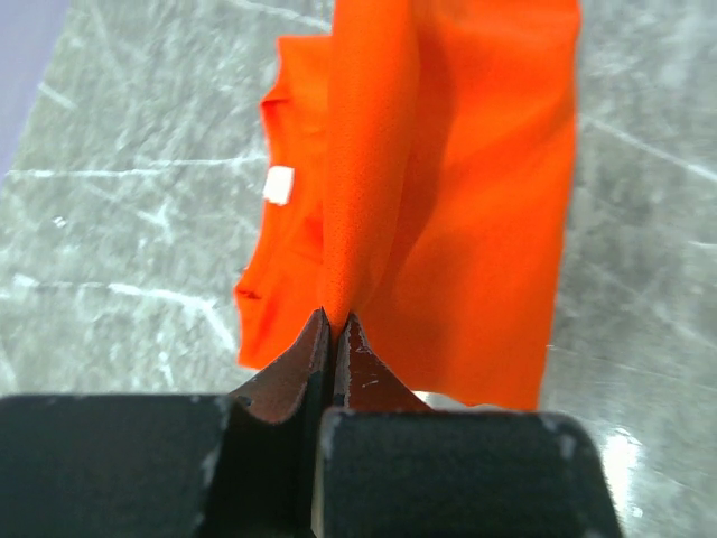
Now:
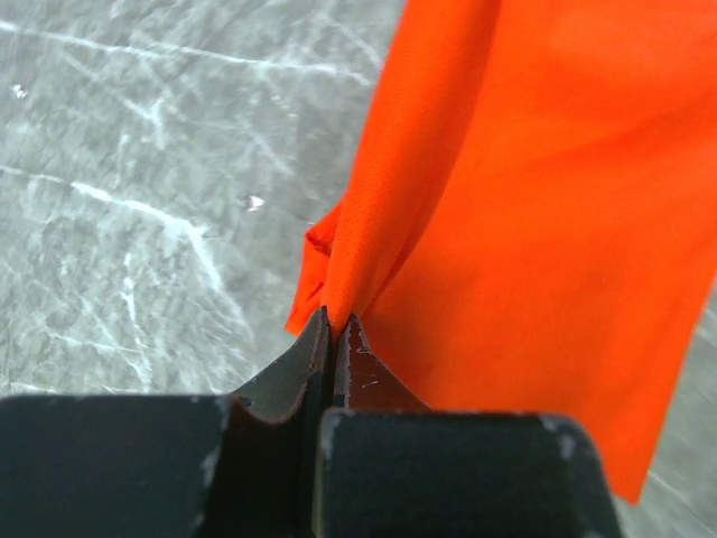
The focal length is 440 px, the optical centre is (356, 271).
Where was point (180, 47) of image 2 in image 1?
[172, 161]
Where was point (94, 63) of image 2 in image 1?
[111, 188]
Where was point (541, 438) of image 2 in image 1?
on the gripper
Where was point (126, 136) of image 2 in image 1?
[143, 239]
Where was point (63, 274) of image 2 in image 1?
[113, 358]
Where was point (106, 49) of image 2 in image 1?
[118, 175]
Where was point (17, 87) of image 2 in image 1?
[58, 219]
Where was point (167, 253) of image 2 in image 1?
[189, 327]
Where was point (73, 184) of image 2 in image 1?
[110, 286]
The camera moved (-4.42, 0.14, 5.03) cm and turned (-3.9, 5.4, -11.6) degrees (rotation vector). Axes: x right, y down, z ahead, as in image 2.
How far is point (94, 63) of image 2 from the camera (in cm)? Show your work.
Same point in image 1: (111, 188)
Lens distortion: small
With the camera's turn undone = (111, 188) rotated by (3.9, -5.4, 11.6) degrees = (75, 95)
Parallax in y = 95 - 63 = 32 px
Pixels from centre = 95 - 271 = -176 px
Depth = (focal length · move down - pixels from centre · move ahead) / parallax = (440 · 0.14 - (-176) · 5.03) / 32 = (61.6 - (-885.28)) / 32 = 946.88 / 32 = 29.6 cm
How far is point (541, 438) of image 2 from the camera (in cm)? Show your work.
Same point in image 1: it moves with the camera, so can't triangulate
Estimated depth ≈ 3.2 cm
